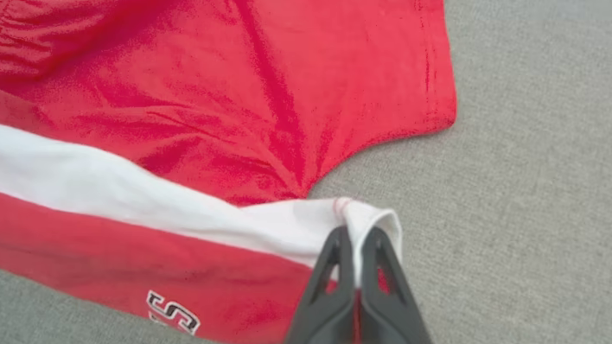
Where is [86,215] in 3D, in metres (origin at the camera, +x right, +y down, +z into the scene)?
(-0.070, 0.014, 0.145)

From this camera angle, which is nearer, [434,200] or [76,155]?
[76,155]

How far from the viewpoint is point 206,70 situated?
277 mm

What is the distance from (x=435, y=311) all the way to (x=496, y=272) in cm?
4.0

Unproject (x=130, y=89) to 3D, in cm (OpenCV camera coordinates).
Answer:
(-10.5, -4.9, 27.6)

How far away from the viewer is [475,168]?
0.787ft

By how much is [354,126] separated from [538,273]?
132 mm

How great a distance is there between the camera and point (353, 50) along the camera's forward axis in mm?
283

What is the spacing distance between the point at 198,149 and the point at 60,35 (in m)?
0.110

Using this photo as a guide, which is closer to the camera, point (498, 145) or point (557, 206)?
point (557, 206)

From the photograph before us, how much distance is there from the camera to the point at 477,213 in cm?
22.6

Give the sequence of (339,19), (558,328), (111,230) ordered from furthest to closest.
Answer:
(339,19) > (558,328) > (111,230)

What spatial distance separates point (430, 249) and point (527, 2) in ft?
0.719

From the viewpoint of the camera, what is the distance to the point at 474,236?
0.220 meters

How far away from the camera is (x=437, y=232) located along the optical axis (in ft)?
0.733

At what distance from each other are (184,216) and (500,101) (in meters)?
0.211

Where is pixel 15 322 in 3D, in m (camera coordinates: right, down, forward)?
(-0.155, 0.081, 0.236)

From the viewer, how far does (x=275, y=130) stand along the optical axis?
0.256m

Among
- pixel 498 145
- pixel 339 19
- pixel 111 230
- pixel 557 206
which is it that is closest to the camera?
pixel 111 230

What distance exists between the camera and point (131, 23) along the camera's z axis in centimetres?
28.9

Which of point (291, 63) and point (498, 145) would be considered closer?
point (498, 145)

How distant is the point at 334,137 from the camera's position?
249 millimetres

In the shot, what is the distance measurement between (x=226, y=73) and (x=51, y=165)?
0.144 meters
